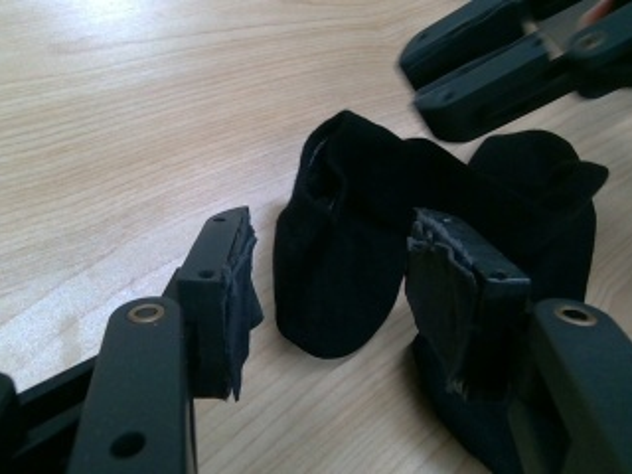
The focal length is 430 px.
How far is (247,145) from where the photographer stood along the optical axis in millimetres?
183

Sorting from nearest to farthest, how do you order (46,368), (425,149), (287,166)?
(46,368) → (425,149) → (287,166)

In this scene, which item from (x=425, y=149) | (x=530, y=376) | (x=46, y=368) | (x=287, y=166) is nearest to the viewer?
(x=530, y=376)

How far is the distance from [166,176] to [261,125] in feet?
0.162

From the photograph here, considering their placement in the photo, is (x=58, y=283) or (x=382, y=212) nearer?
(x=58, y=283)

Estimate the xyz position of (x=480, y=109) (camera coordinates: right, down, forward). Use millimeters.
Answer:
(51, -40, 137)

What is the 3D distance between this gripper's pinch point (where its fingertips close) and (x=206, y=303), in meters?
0.044

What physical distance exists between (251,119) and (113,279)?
0.298 ft

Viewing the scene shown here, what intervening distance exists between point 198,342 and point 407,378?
0.110m

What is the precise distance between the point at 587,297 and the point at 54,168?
0.239m

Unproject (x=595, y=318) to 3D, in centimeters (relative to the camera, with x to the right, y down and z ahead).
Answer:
(4.4, 1.3, 7.1)

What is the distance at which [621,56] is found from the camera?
113 millimetres

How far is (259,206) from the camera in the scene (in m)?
0.173

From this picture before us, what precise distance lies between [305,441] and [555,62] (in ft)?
0.455

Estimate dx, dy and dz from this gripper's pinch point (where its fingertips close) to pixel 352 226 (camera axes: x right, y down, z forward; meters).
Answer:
(0.011, -0.006, 0.050)

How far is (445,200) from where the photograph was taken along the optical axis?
0.542 ft

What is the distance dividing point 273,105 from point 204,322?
0.466ft

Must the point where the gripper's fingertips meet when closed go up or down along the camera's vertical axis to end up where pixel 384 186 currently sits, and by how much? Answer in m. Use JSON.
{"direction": "up", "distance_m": 0.021}

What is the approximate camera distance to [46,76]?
0.165 metres

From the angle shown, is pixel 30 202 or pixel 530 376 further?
pixel 30 202

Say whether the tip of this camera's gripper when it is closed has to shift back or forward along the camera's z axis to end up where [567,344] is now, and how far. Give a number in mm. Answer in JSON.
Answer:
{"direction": "back", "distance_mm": 47}

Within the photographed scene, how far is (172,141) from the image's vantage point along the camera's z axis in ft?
0.563

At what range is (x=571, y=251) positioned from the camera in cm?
21.3

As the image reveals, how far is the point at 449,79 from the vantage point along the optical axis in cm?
14.7

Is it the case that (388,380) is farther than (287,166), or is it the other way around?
(287,166)

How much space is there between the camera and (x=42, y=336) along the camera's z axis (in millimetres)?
129

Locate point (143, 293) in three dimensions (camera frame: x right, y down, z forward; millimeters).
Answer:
(-60, 19, 145)
